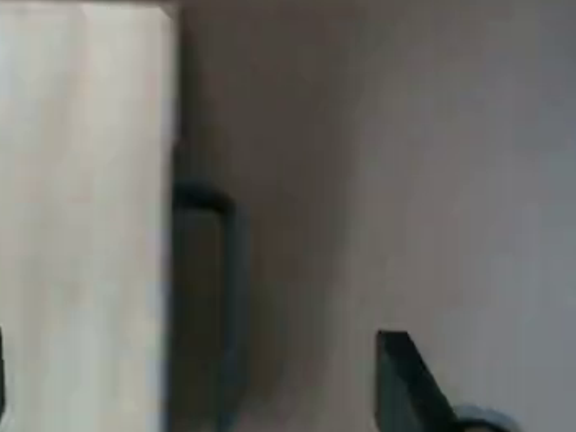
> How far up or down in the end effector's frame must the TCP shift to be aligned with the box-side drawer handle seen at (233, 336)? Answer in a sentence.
The up/down offset of the box-side drawer handle seen at (233, 336) from the tool axis, in the gripper frame, is 5.8 in down.
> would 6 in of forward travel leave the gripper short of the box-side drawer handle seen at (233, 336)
yes
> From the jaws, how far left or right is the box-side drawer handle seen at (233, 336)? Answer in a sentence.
Taken left-right from the claw, the box-side drawer handle seen at (233, 336) is located 0.3 in to the right.
